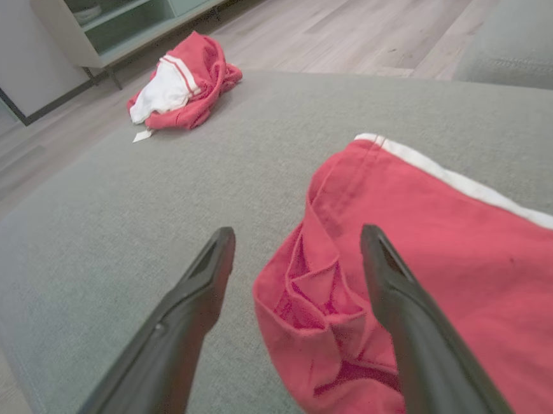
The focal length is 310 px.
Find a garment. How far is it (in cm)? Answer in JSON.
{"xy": [194, 75], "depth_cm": 42.9}
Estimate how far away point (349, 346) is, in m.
0.123
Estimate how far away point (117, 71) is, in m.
1.982
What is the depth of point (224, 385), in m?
0.185
